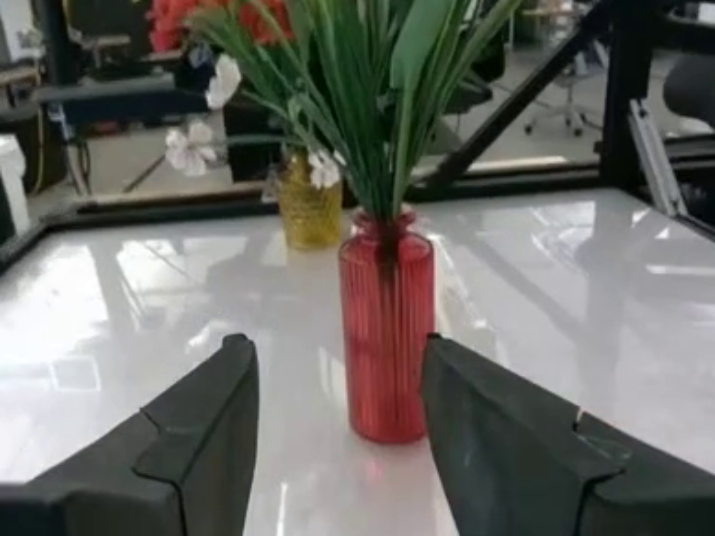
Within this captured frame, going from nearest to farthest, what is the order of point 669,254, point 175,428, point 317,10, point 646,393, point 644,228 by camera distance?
point 175,428
point 317,10
point 646,393
point 669,254
point 644,228

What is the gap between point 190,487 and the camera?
0.198ft

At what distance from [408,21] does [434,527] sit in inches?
9.25

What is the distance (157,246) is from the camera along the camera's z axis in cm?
66.6

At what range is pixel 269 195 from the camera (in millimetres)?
764

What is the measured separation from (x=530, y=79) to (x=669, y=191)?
0.196 meters

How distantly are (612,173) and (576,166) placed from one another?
5.1cm

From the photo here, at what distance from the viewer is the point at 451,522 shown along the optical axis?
299 millimetres

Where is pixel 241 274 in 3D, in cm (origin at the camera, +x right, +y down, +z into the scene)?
(-11.6, 0.6, 58.3)

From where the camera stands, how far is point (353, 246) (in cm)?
31.8

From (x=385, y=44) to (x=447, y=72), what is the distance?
0.031m

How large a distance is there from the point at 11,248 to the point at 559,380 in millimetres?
593

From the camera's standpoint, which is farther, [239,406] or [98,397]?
[98,397]

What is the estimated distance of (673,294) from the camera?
50.6 cm

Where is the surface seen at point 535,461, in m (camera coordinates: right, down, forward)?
(0.020, 0.022, 0.070)

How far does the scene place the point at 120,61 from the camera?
3.759ft

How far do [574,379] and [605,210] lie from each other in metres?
0.353

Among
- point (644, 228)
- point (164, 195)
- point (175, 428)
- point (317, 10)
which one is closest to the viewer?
point (175, 428)

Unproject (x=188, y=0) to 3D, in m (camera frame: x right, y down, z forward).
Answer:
(-0.142, -0.225, 0.482)

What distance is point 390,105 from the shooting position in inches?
11.31

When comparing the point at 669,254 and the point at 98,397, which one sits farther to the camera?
the point at 669,254

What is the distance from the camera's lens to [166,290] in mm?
559

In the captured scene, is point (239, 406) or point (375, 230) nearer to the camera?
point (239, 406)
